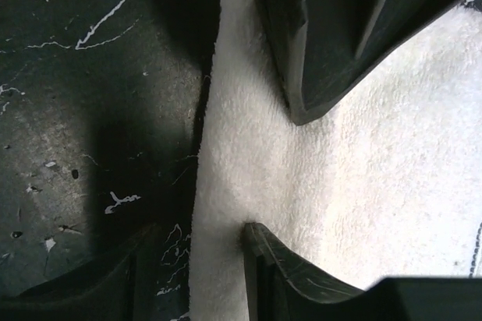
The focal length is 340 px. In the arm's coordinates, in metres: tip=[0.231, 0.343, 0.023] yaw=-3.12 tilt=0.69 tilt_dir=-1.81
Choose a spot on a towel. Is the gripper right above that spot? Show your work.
Towel: at (398, 188)
Where the gripper would land: (201, 229)
Offset right in the image ≈ 0.092 m
Offset up in the image ≈ 0.015 m
Image right, in the arm's axes = (cos(yaw), sin(yaw)) = (cos(-3.12), sin(-3.12)) = (-1.000, -0.022)
Image up, in the arm's axes = (-sin(yaw), cos(yaw)) = (0.022, -1.000)
Move = offset right × image right + offset up × image up = 0.092 × (-1.000, -0.022) + 0.015 × (0.022, -1.000) = (-0.092, -0.017) m
Target = tip + move = (0.231, 0.343) + (-0.092, -0.017) = (0.139, 0.326) m
Distance to move = √((-0.092)² + (-0.017)²) = 0.094 m
Lined up (within 0.02 m)? 0.094 ≥ 0.02, so no
